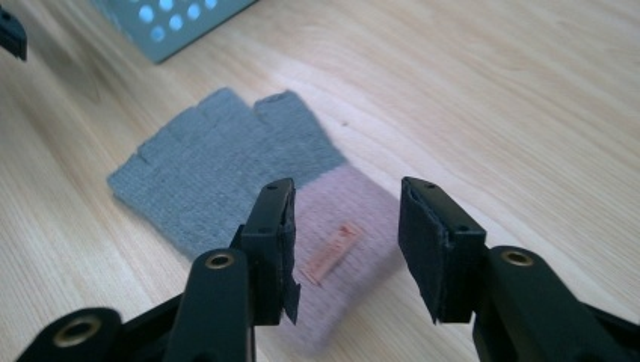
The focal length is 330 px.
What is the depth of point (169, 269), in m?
0.178
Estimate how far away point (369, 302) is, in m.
0.169
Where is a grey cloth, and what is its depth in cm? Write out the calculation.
Location: (192, 178)
Opposite edges: (149, 219), (303, 107)
Size in pixels = sqrt((303 - 149)**2 + (219 - 107)**2) = 190 px
Actual size ~ 11.3 cm
Depth = focal length * actual size / size in pixels = 330 * 11.3 / 190 = 19.6 cm
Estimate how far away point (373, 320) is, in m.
0.165
